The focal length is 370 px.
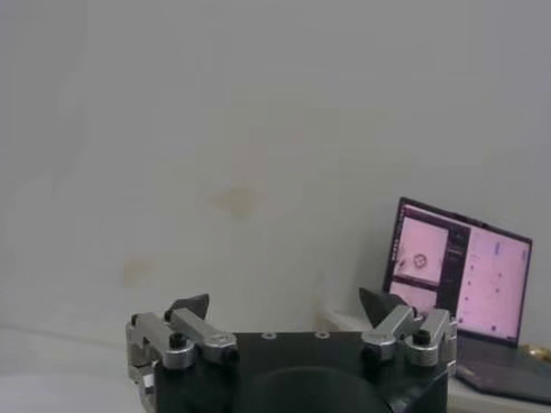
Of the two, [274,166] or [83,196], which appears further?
[274,166]

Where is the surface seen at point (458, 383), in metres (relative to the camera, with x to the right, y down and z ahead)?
(0.243, 0.234, 0.486)

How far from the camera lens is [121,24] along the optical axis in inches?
26.57

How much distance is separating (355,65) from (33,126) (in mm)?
634

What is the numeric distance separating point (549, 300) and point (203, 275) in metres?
0.875

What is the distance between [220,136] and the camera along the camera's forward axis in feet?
2.363

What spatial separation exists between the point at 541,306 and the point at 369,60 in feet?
2.463

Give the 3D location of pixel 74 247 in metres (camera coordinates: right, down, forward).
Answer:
(-0.361, 0.074, 0.655)

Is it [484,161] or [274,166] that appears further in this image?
[484,161]

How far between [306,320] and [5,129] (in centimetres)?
66.6

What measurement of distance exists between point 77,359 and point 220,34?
63.0cm

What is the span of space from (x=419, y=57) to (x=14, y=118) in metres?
0.820

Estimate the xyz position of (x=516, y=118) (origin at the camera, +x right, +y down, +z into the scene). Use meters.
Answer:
(0.587, -0.214, 0.904)

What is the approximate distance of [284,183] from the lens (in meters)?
0.753

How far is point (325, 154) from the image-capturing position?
776 millimetres

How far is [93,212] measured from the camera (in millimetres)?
663

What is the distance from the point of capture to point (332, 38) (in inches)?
30.63

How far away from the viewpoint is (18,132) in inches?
25.04

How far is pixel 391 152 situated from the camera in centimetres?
81.5

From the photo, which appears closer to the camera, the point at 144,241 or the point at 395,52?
the point at 144,241

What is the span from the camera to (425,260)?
74.8 cm
